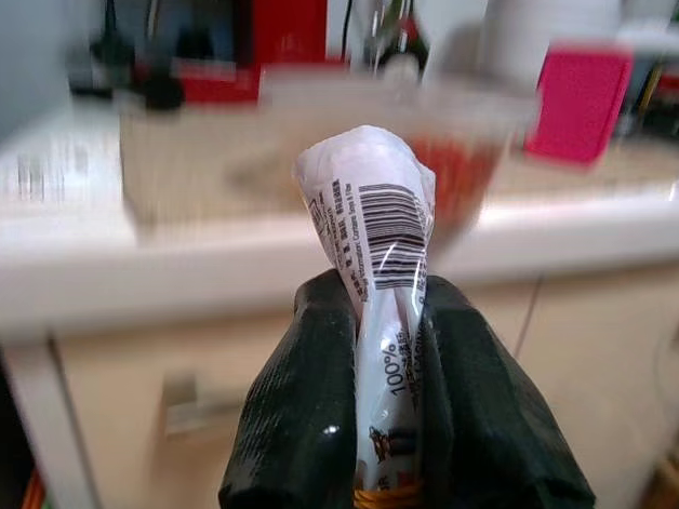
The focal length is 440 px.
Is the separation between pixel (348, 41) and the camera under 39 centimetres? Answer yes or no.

no

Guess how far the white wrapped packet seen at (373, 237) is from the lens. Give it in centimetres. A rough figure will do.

8 centimetres, roughly.

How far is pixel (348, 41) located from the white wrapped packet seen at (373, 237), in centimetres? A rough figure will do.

I'd say 64 centimetres.

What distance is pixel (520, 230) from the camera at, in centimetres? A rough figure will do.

Its depth is about 26 centimetres.

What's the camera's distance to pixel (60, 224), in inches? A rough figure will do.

About 7 inches from the camera.

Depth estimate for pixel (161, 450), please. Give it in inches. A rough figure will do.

Around 10 inches.

